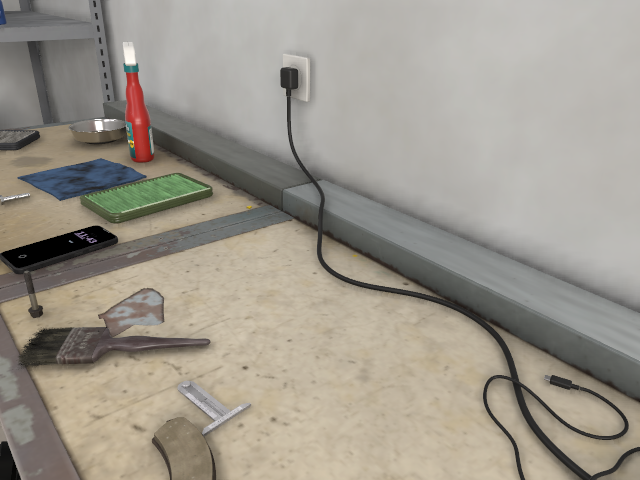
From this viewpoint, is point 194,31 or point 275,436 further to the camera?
point 194,31

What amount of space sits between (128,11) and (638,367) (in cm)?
166.7

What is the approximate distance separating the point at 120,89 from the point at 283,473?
1728 millimetres

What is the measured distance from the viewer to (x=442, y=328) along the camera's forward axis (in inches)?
27.97

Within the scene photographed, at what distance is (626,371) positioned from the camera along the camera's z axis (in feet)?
1.946

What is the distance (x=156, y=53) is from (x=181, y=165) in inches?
19.14

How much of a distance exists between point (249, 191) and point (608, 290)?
0.700 meters

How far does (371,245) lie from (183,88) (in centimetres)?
90.2

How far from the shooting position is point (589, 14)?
0.637m

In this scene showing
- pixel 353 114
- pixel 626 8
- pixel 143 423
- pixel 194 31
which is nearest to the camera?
pixel 143 423

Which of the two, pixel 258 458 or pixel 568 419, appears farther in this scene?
pixel 568 419

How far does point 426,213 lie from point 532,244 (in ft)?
0.644

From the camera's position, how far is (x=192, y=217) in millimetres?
1030

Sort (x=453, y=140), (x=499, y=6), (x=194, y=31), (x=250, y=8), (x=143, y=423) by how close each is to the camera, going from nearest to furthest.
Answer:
(x=143, y=423)
(x=499, y=6)
(x=453, y=140)
(x=250, y=8)
(x=194, y=31)

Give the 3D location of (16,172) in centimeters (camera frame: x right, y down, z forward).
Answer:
(-69.4, -15.4, 125.2)

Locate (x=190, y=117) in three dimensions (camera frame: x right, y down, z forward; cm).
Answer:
(-36.3, -34.3, 153.3)

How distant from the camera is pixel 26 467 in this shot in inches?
19.64

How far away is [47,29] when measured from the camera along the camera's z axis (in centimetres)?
174.3

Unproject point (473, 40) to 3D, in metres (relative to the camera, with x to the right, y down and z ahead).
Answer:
(0.215, -0.279, 0.766)

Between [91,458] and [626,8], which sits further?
[626,8]

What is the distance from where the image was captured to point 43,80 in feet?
8.747

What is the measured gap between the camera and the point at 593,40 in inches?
25.24

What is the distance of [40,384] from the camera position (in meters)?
0.601
